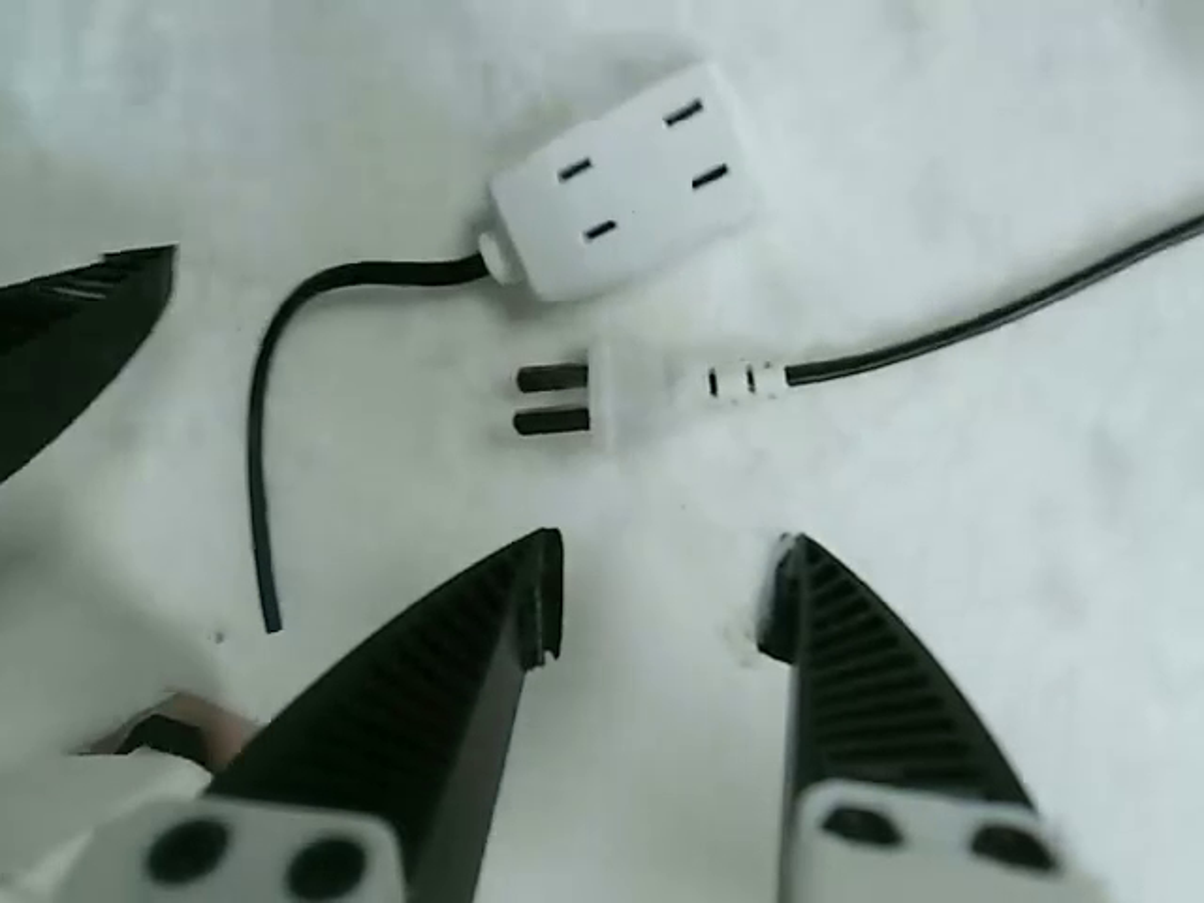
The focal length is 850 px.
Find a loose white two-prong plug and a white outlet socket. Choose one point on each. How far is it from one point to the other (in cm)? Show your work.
Loose white two-prong plug: at (640, 386), depth ≈ 18.4 cm
White outlet socket: at (621, 179), depth ≈ 16.7 cm
Gap across the image ≈ 4.0 cm
Depth gap = 18.4 - 16.7 = 1.7 cm
Distance = sqrt(gap across the image^2 + depth gap^2) = sqrt(4.0^2 + 1.7^2) = 4.3 cm
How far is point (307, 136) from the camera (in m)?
0.196
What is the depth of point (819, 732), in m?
0.090
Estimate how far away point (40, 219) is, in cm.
22.1
